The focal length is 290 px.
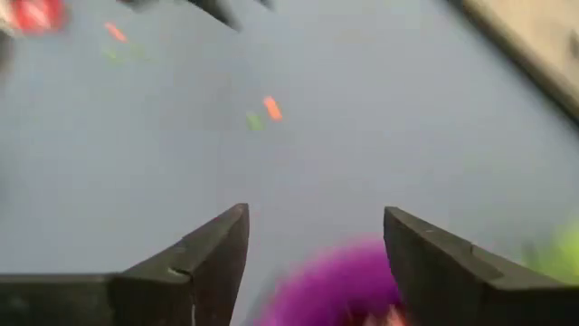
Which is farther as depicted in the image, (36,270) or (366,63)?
(366,63)

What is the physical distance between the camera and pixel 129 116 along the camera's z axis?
387mm

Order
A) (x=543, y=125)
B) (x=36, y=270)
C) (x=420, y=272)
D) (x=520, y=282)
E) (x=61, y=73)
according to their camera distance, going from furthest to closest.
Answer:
(x=61, y=73) → (x=543, y=125) → (x=36, y=270) → (x=420, y=272) → (x=520, y=282)

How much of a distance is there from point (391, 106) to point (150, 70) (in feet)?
1.137

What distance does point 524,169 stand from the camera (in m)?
0.333

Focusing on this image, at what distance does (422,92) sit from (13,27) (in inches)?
25.96

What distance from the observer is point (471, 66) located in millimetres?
413

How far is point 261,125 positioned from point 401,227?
301 mm

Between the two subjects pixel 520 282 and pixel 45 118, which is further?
pixel 45 118

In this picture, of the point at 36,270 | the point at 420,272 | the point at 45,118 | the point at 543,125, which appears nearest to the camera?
the point at 420,272

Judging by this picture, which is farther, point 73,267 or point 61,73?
point 61,73

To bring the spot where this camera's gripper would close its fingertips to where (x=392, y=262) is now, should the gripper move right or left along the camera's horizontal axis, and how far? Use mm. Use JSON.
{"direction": "right", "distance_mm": 23}

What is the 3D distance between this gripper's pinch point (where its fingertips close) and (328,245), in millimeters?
201

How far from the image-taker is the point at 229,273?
0.079 metres

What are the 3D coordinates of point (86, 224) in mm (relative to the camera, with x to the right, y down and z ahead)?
(-224, 65, 316)

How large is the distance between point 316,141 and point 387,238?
265 millimetres

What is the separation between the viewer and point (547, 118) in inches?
14.47

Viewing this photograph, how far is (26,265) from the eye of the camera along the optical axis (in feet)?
0.974

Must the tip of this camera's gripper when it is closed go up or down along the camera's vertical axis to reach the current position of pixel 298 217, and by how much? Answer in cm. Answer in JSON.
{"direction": "down", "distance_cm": 3.8}

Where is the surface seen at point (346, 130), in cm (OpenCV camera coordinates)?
(6.9, -4.2, 36.6)

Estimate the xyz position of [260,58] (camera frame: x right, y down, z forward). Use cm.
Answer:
(-4.7, -15.7, 43.2)

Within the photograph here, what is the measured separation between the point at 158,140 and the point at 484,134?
0.404m

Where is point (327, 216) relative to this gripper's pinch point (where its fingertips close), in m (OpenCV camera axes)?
(0.027, 0.037, 0.204)

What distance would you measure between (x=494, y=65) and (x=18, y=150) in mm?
646

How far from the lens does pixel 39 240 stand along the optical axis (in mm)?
309

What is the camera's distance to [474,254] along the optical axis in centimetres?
6.8

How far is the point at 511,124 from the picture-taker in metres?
0.364
